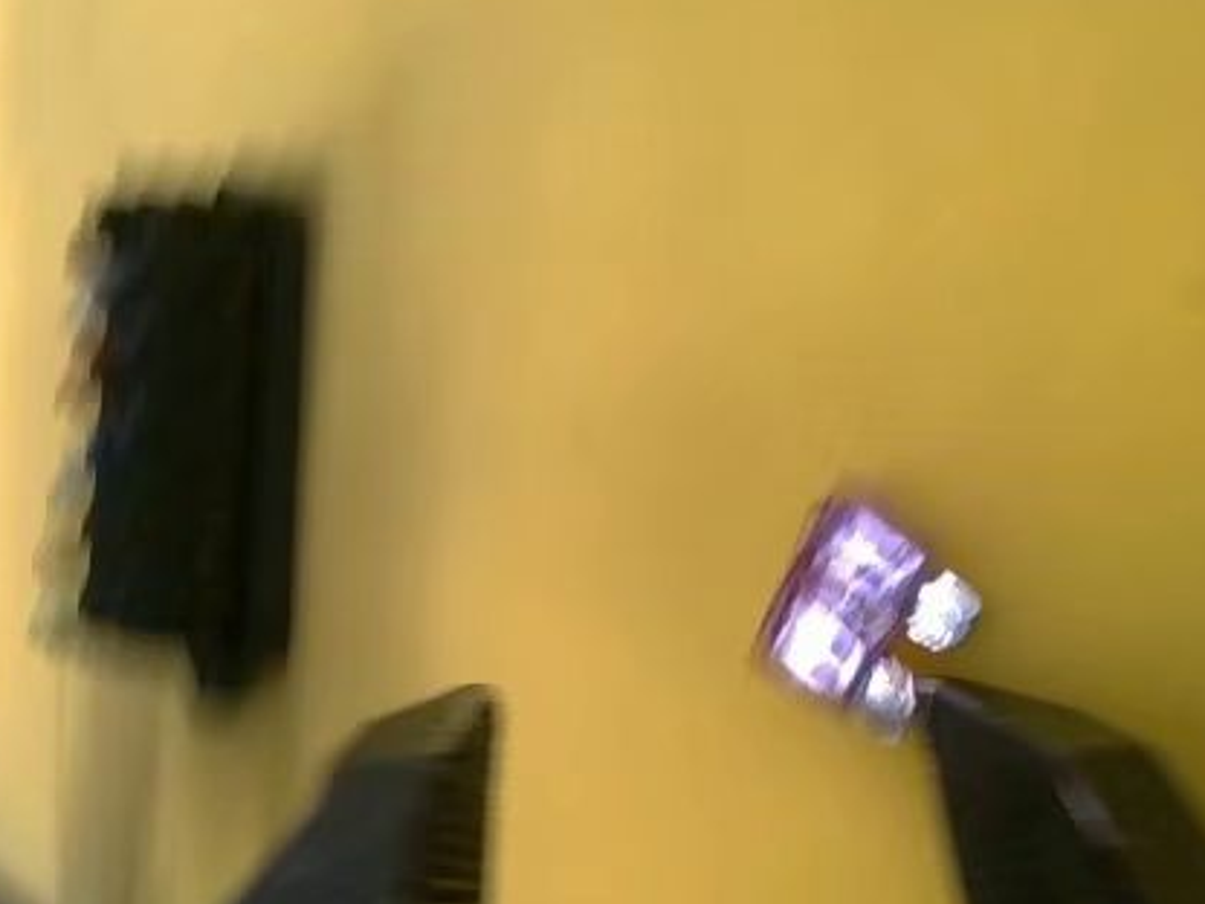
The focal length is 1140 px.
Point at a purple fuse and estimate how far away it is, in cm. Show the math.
Pixel: (864, 583)
Edges: (819, 694), (911, 540)
Apparent size = sqrt((911 - 819)**2 + (694 - 540)**2) = 179 px
Physical size ~ 1.7 cm
Distance from the camera = focal length * physical size / apparent size = 1140 * 1.7 / 179 = 10.8 cm
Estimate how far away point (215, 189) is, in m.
0.208
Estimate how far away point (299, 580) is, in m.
0.216
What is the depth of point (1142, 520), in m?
0.087
